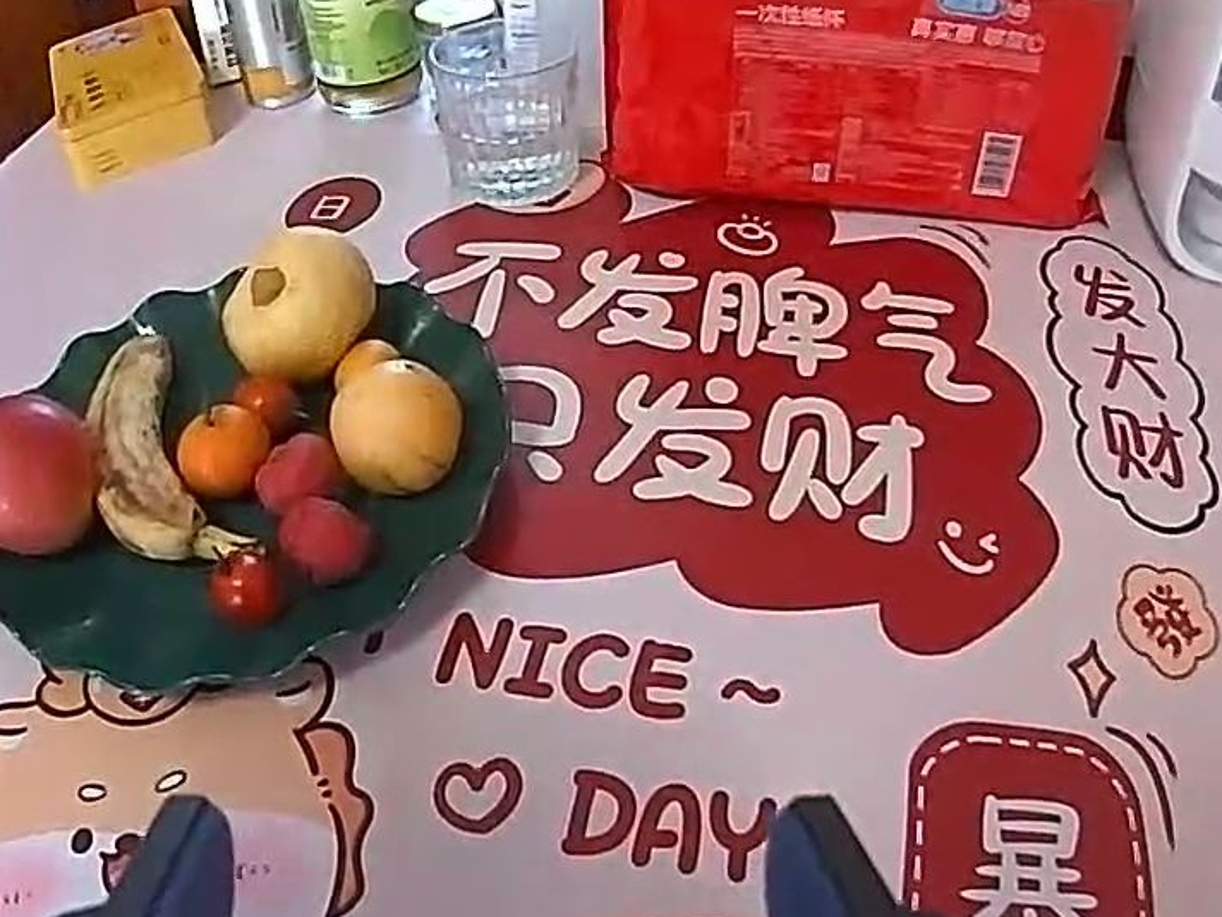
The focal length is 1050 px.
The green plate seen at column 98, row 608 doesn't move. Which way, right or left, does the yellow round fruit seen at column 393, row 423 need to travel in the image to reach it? left
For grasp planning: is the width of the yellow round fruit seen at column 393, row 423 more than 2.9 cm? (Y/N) Y
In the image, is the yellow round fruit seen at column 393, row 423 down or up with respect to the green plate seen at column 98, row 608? up
